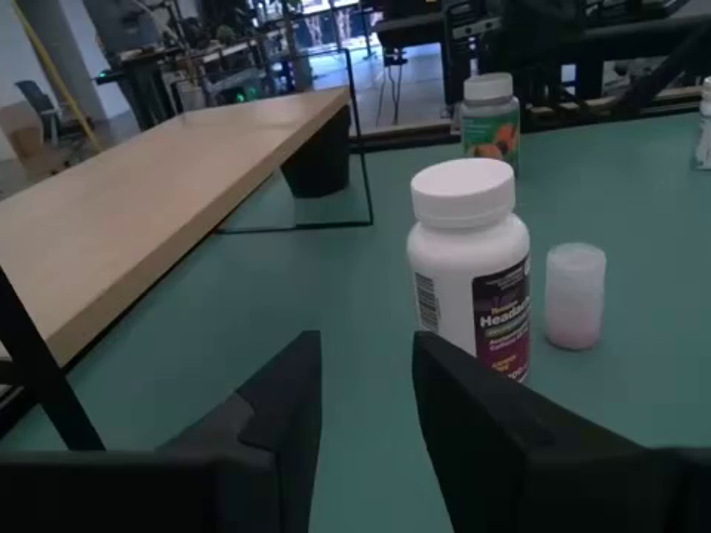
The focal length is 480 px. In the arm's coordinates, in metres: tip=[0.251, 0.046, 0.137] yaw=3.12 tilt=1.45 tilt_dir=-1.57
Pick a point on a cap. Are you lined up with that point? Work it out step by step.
Cap: pixel (462, 190)
Going straight down, the gripper lands: below the image
Gap right in the image ≈ 0.052 m
Gap up in the image ≈ 0.126 m
Image right, in the arm's axes = (cos(yaw), sin(yaw)) = (cos(3.12), sin(3.12)) = (-1.000, 0.022)
Image up, in the arm's axes = (-sin(yaw), cos(yaw)) = (-0.022, -1.000)
Move = gap right * image right + gap up * image up = 0.052 * (-1.000, 0.022) + 0.126 * (-0.022, -1.000) = (-0.055, -0.125) m
New position = tip + move = (0.251, 0.046) + (-0.055, -0.125) = (0.196, -0.079) m
Length of the move = sqrt((-0.055)^2 + (-0.125)^2) = 0.137 m
Lined up (within 0.02 m)? 0.137 >= 0.02, so no
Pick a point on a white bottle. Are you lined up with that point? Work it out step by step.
White bottle: pixel (470, 239)
Going straight down, the gripper lands: below the image
Gap right in the image ≈ 0.052 m
Gap up in the image ≈ 0.121 m
Image right, in the arm's axes = (cos(yaw), sin(yaw)) = (cos(3.12), sin(3.12)) = (-1.000, 0.022)
Image up, in the arm's axes = (-sin(yaw), cos(yaw)) = (-0.022, -1.000)
Move = gap right * image right + gap up * image up = 0.052 * (-1.000, 0.022) + 0.121 * (-0.022, -1.000) = (-0.055, -0.120) m
New position = tip + move = (0.251, 0.046) + (-0.055, -0.120) = (0.196, -0.074) m
Length of the move = sqrt((-0.055)^2 + (-0.120)^2) = 0.132 m
Lined up (within 0.02 m)? 0.132 >= 0.02, so no
